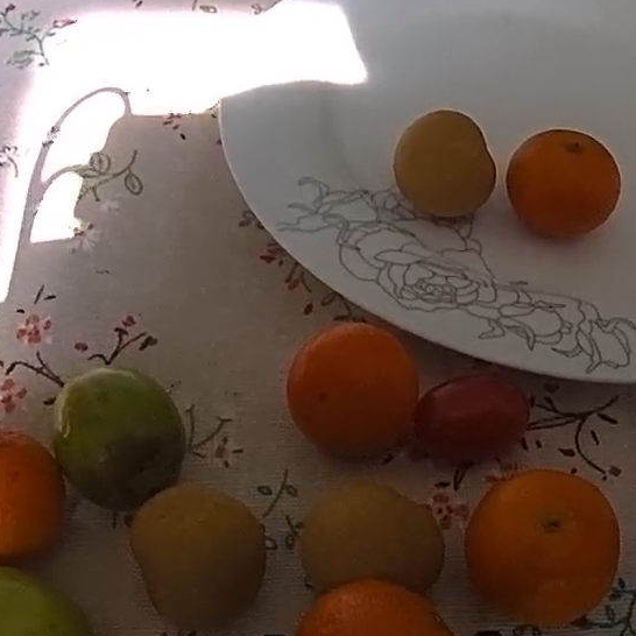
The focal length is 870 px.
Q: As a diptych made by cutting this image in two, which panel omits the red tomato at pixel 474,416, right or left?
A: Left.
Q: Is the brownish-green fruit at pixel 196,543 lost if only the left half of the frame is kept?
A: No.
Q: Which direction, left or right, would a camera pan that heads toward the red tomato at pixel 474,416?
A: Right.
